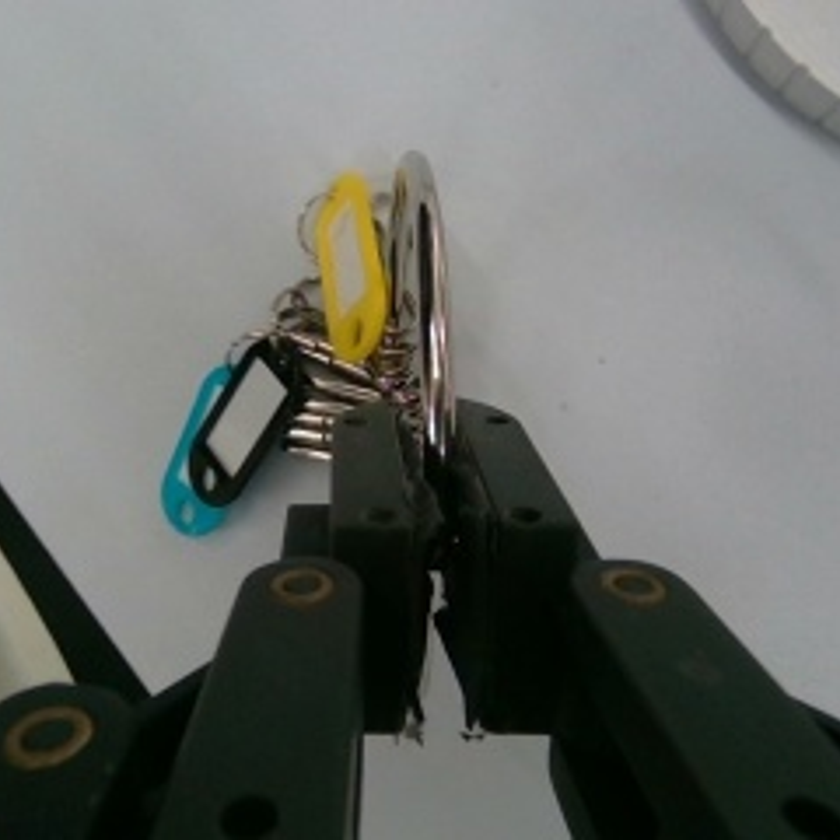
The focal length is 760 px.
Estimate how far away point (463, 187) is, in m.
0.18
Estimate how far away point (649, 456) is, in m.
0.17
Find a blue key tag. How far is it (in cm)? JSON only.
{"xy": [194, 516], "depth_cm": 20.6}
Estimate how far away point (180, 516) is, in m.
0.21
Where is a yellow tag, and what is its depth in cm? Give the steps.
Pixel: (355, 281)
Edges: (337, 178), (365, 354)
Span in pixels = sqrt((365 - 337)^2 + (354 - 178)^2) = 178 px
Real span ≈ 4.2 cm
Depth = focal length * real span / span in pixels = 760 * 4.2 / 178 = 17.9 cm
